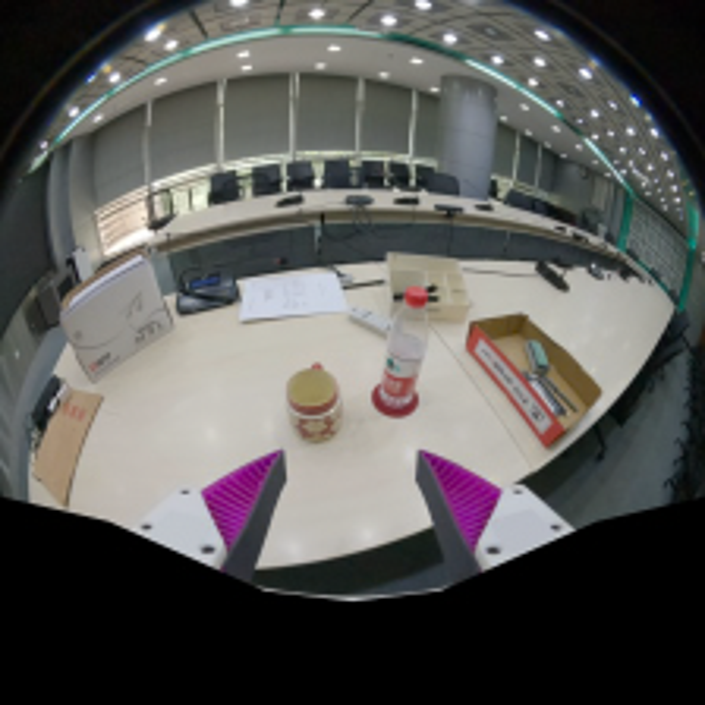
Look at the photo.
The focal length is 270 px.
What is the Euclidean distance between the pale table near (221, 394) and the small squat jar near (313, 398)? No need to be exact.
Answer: It comes to 0.23 m.
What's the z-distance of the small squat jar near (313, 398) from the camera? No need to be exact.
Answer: Estimated at 0.39 m.
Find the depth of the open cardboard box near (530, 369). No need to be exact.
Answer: 0.58 m, roughly.
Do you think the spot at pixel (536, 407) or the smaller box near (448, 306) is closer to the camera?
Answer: That would be the spot at pixel (536, 407).
